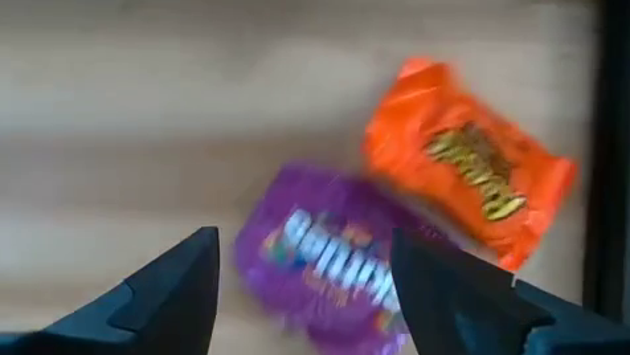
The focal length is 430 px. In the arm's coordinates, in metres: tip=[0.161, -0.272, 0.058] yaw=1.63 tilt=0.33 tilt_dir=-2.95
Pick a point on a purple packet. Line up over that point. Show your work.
Purple packet: at (331, 264)
Going straight down, the gripper lands at: (308, 213)
Error right in the image ≈ 0.009 m
Error up in the image ≈ -0.021 m
Image right, in the arm's axes = (cos(yaw), sin(yaw)) = (cos(1.63), sin(1.63)) = (-0.059, 0.998)
Image up, in the arm's axes = (-sin(yaw), cos(yaw)) = (-0.998, -0.059)
Move = error right * image right + error up * image up = 0.009 * (-0.059, 0.998) + (-0.021) * (-0.998, -0.059) = (0.020, 0.010) m
Target = tip + move = (0.161, -0.272) + (0.020, 0.010) = (0.181, -0.262) m
Distance to move = sqrt(0.020^2 + 0.010^2) = 0.022 m
Lined up already (within 0.02 m)? 0.022 >= 0.02, so no
